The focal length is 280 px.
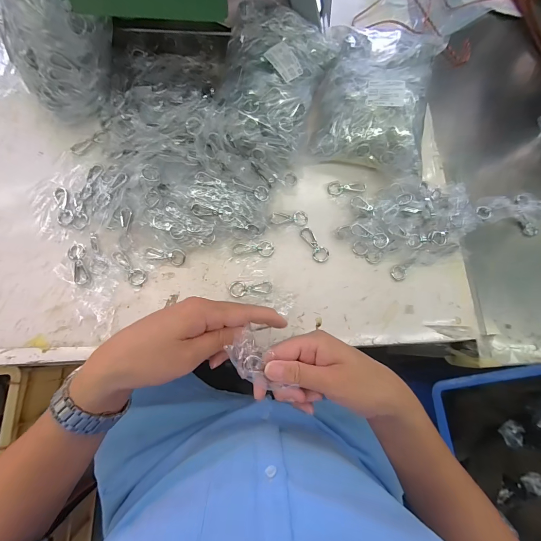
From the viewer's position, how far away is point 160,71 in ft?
1.402

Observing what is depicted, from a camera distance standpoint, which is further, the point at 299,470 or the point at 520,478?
the point at 520,478

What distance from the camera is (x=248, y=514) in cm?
22.4

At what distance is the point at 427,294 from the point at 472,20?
0.566m

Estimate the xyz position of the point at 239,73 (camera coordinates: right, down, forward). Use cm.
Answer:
(-4.2, -26.8, 38.7)

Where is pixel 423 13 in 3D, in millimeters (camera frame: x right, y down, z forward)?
(289, -484, 536)

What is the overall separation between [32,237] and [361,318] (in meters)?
0.459

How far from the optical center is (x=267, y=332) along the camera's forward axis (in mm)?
377

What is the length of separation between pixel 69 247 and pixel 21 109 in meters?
0.245

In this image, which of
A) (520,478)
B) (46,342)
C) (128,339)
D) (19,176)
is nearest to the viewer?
(128,339)

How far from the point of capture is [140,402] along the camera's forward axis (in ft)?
1.485

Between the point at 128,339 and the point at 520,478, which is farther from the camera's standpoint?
the point at 520,478

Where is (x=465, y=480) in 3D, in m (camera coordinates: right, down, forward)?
(0.201, 0.216, 0.293)

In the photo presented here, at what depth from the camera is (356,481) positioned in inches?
10.71

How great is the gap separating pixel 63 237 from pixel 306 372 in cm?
36.1

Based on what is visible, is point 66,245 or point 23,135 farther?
point 23,135

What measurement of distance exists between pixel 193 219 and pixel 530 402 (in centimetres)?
88.2

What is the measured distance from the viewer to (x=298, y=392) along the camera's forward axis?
282 millimetres

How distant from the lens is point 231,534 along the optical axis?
8.12 inches

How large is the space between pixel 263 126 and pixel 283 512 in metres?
0.417

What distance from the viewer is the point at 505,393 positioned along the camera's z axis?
64.7 centimetres

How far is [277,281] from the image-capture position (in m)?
0.399

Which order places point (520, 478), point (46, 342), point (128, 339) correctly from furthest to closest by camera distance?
1. point (520, 478)
2. point (46, 342)
3. point (128, 339)
